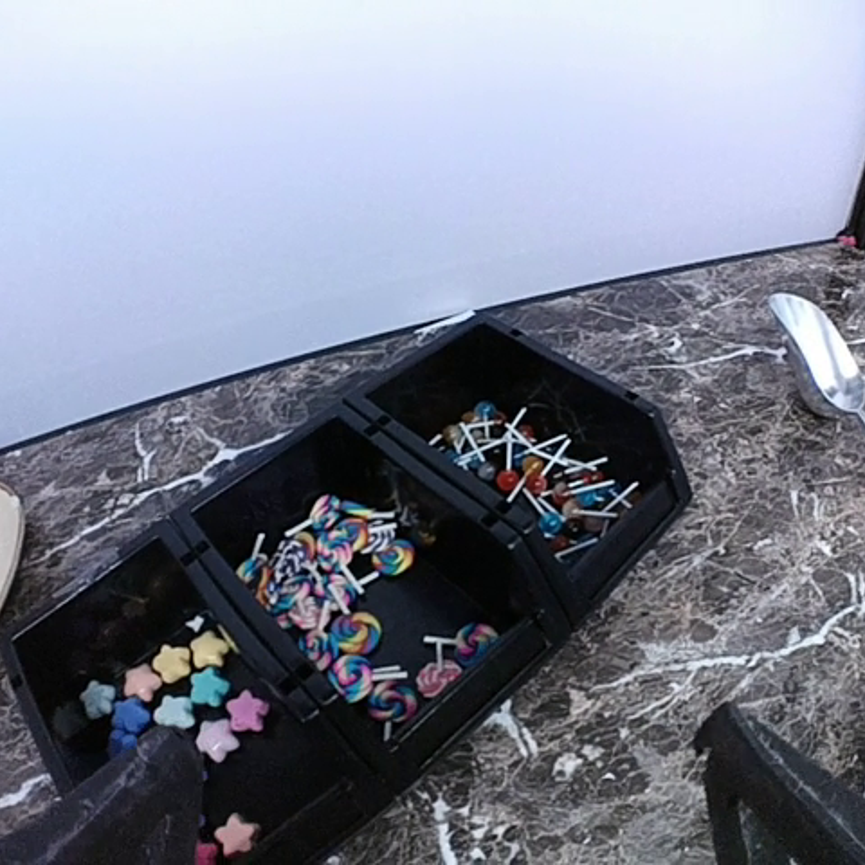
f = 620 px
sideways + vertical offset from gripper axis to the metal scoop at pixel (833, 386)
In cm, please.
right 29.7 centimetres and down 4.5 centimetres

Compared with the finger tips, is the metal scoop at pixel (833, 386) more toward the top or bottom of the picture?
top

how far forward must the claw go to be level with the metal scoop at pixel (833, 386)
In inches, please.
around 12.9 inches

